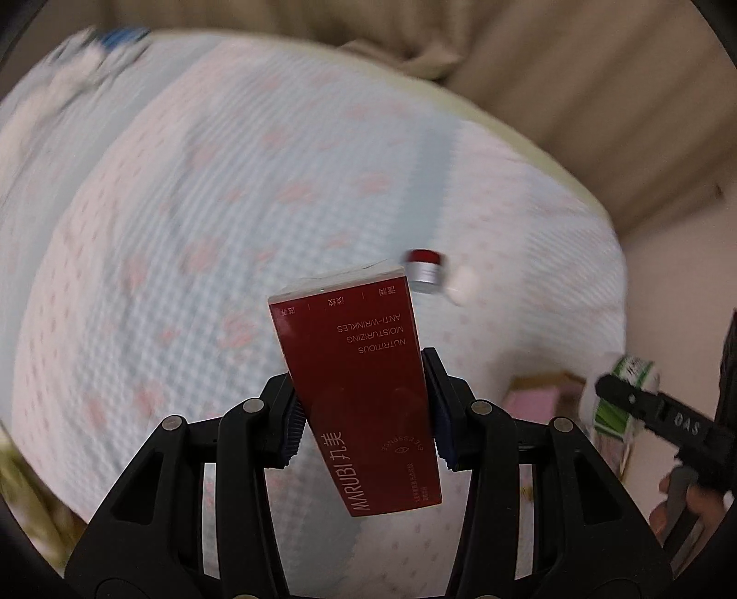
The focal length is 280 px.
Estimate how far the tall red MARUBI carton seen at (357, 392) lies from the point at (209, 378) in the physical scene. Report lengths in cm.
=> I'd say 29.1 centimeters.
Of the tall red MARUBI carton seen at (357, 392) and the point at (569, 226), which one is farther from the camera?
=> The point at (569, 226), I'd say.
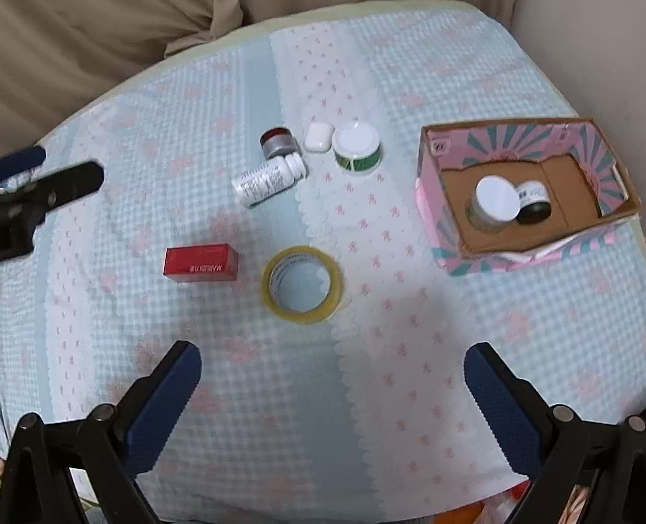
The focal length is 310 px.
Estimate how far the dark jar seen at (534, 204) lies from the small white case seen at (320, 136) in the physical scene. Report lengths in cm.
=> I'd say 33.9 centimeters.
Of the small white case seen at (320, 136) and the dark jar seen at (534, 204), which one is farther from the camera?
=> The small white case, I'd say.
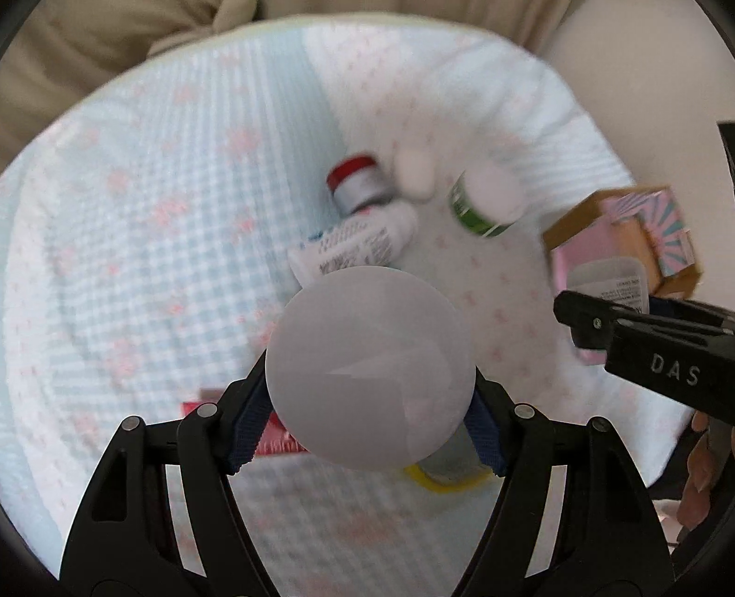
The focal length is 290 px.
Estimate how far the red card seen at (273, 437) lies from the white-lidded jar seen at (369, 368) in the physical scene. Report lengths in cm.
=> I'd say 13.0 centimeters.
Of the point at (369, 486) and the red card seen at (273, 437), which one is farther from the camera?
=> The point at (369, 486), I'd say.
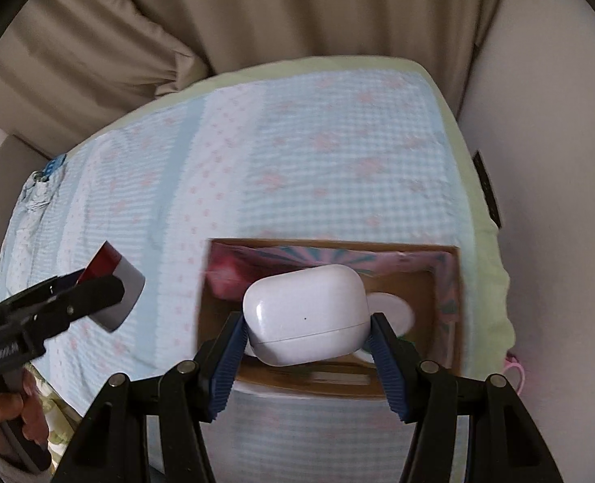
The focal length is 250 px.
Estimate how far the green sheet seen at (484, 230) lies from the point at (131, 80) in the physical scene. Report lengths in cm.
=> I'd say 112.2 centimeters.
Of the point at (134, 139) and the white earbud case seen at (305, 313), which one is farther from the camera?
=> The point at (134, 139), I'd say.
